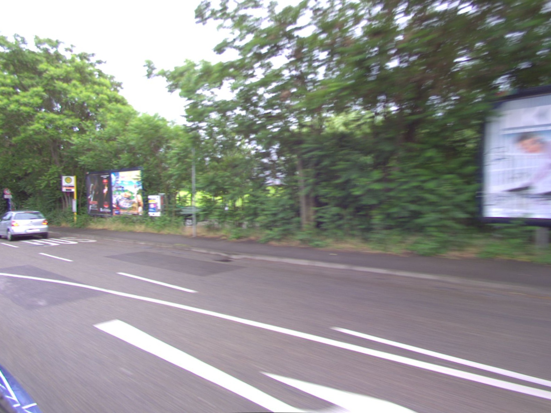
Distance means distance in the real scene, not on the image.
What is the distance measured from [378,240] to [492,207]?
2.65m

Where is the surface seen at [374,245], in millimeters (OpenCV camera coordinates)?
(2814, 1087, 9767)

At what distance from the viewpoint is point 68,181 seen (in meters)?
23.2

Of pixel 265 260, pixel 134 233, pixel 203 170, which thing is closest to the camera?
pixel 265 260

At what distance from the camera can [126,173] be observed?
1916cm

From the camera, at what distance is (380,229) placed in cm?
967

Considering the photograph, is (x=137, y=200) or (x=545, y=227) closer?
(x=545, y=227)

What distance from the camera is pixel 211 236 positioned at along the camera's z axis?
45.9 ft

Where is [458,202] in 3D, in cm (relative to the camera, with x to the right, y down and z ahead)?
(441, -8, 828)

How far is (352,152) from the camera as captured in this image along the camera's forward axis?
409 inches

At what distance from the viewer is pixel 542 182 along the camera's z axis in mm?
7178

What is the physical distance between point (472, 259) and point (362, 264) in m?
2.35

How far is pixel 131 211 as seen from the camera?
19126 millimetres

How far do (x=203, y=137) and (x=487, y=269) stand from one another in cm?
1154

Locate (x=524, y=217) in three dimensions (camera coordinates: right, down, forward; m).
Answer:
(5.34, 0.23, 7.38)

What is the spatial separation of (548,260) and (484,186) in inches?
75.2

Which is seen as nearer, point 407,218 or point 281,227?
point 407,218

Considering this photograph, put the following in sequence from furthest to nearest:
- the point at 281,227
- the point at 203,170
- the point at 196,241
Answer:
the point at 203,170, the point at 196,241, the point at 281,227

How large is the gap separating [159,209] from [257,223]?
7.27 m

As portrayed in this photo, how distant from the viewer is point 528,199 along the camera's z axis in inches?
289

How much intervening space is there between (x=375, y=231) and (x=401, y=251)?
4.45 ft

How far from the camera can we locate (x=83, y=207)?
25042 mm

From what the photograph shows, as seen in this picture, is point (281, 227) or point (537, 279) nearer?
point (537, 279)
